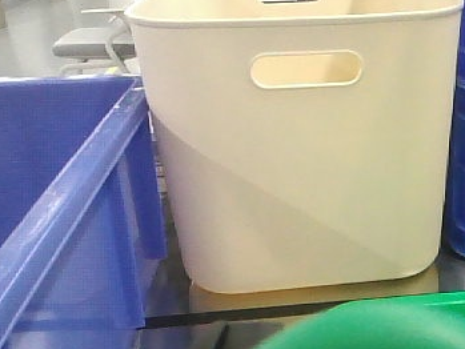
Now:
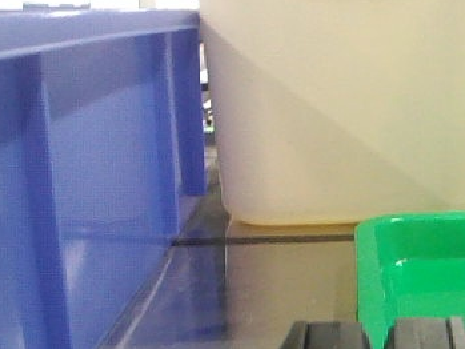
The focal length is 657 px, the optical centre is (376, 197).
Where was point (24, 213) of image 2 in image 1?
out of view
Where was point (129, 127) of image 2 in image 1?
[89, 268]
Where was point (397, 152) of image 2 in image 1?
[353, 228]
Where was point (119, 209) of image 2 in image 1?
out of view
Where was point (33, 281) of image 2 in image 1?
out of view
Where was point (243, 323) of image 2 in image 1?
out of view
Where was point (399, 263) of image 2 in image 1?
out of view
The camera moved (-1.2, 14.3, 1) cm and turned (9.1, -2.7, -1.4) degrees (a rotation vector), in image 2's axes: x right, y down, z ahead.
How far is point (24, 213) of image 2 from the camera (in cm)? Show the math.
Match in image 1: out of view, so can't triangulate
Depth ≈ 26.0 cm
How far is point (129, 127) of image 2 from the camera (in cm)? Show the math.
Match in image 1: (89, 268)
Lens distortion: small
Without the rotation = (89, 268) rotated by (-9.1, 2.7, 1.4) degrees = (115, 367)
Parallax in y = 367 − 127 = 240 px
Pixels from centre = 367 − 197 = 170 px
Depth = (focal length × move down − pixels from centre × move ahead) ÷ parallax = (657 × 14.3 − 170 × 1) ÷ 240 = (9395.1 − 170) ÷ 240 = 9225.1 ÷ 240 = 38.4 cm
